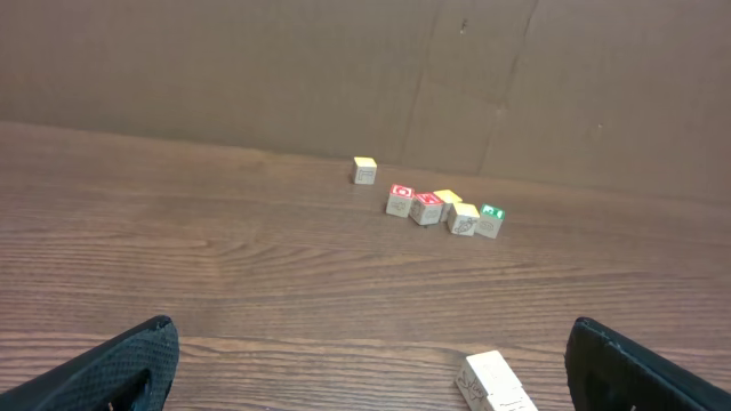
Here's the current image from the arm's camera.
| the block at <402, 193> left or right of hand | right |
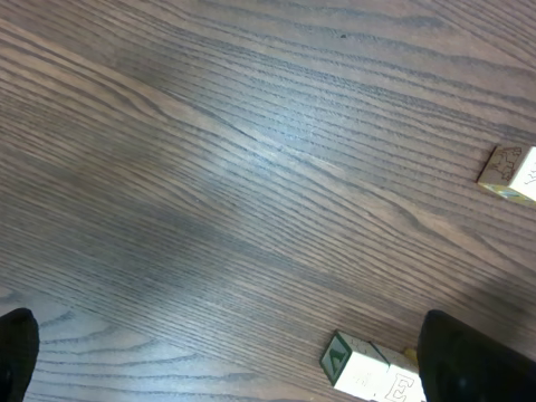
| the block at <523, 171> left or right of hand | right |
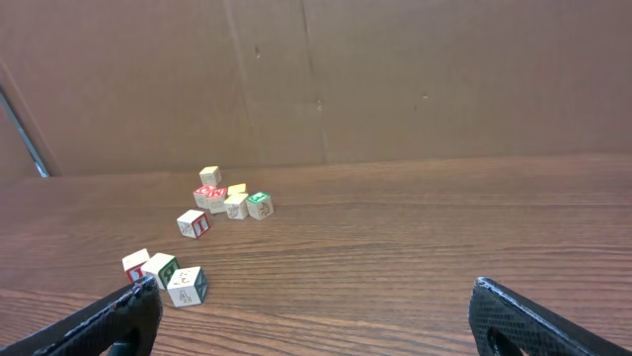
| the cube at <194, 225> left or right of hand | left |
